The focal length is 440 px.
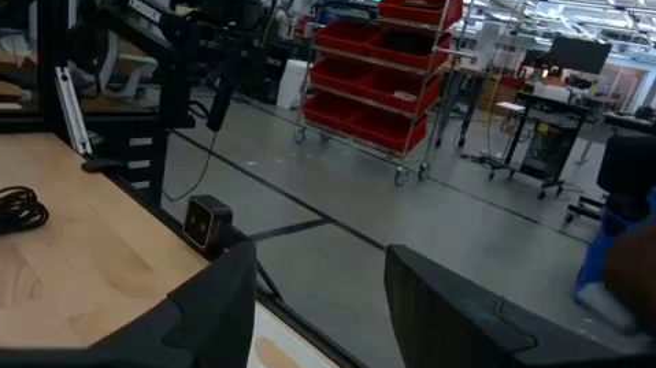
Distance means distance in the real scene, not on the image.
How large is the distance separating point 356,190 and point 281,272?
141.1cm

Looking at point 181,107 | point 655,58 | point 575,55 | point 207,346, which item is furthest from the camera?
point 655,58

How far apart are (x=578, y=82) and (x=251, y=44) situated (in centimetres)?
413.4

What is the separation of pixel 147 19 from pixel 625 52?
499.4 cm

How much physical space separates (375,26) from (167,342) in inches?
144.76

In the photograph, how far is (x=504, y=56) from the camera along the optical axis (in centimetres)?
440.9

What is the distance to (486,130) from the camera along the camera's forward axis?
456.6 cm

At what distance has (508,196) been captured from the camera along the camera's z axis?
4.036 meters

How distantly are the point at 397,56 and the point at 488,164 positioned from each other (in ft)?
5.902

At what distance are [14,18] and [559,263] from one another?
121.01 inches

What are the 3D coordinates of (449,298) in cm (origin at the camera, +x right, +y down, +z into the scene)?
(2.1, 2.0, 7.8)

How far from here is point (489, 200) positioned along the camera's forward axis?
3.875 m

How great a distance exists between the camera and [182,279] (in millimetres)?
405

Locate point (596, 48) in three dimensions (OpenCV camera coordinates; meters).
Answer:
(2.270, -1.153, 3.981)

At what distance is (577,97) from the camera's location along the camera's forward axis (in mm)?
4035

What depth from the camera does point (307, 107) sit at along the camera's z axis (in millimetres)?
3851

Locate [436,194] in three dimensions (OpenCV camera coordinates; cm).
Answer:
(87.0, 9.0, 370.6)

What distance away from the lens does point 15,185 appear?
1.643 feet

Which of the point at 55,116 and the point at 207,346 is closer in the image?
the point at 207,346

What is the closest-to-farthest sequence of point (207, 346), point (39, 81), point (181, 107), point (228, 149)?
point (207, 346), point (39, 81), point (181, 107), point (228, 149)

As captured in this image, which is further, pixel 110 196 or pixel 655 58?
pixel 655 58

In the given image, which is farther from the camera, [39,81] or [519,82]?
[519,82]

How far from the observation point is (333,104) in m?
3.752
